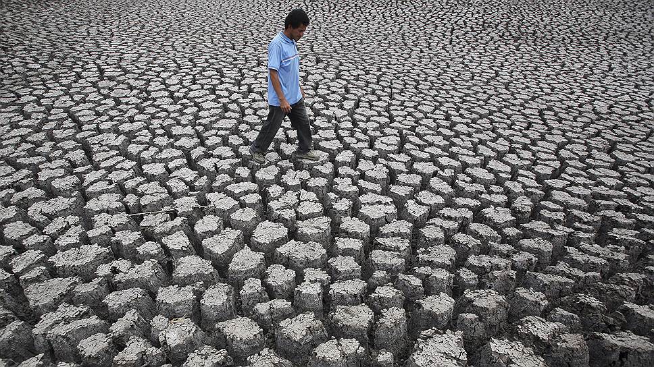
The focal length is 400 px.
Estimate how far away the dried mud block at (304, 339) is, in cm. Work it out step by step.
Edges: (314, 315), (281, 355)
True span ≈ 23.1 cm
Span in pixels = √((314 − 281)² + (355 − 315)²) = 52 px
Distance from the camera = focal length × true span / span in pixels = 400 × 23.1 / 52 = 177.7 cm
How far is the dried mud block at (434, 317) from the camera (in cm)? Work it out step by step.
Edges: (409, 319), (455, 305)
True span ≈ 23.1 cm
Span in pixels = √((455 − 409)² + (319 − 305)²) = 48 px
Distance from the camera = focal length × true span / span in pixels = 400 × 23.1 / 48 = 192.5 cm
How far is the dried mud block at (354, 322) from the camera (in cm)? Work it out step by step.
Edges: (328, 322), (374, 322)
True span ≈ 21.5 cm
Span in pixels = 374 − 328 = 46 px
Distance from the camera = focal length × true span / span in pixels = 400 × 21.5 / 46 = 187.0 cm
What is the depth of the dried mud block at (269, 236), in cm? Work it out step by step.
Edges: (249, 238), (288, 238)
True span ≈ 22.5 cm
Span in pixels = 288 − 249 = 39 px
Distance from the camera = focal length × true span / span in pixels = 400 × 22.5 / 39 = 230.8 cm
